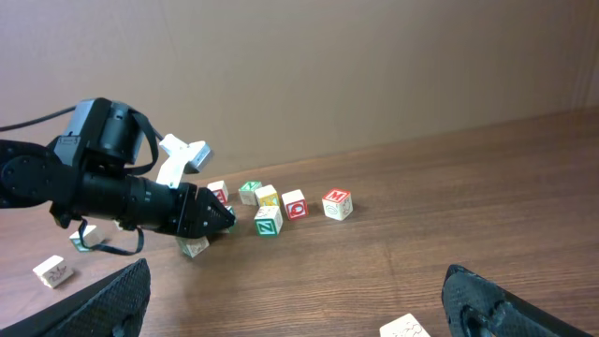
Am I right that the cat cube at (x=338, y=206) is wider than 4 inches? no
